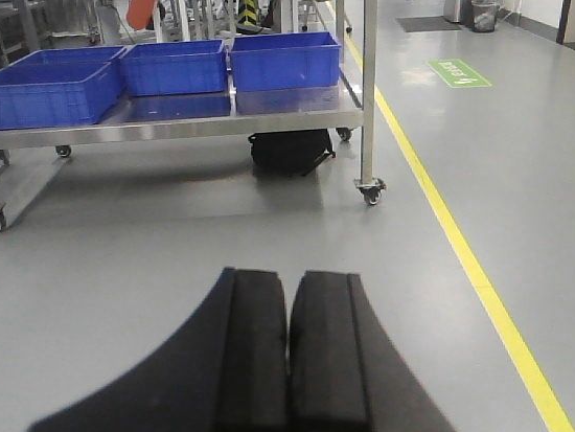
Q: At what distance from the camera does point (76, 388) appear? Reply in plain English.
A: Close to 127 cm.
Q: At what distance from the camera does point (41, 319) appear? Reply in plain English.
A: Point (41, 319) sits about 150 cm away.
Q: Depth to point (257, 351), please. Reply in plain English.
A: 9 cm from the camera.
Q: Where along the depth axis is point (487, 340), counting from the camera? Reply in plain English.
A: Roughly 135 cm from the viewpoint.
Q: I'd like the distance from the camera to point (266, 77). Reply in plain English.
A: 208 cm, roughly.
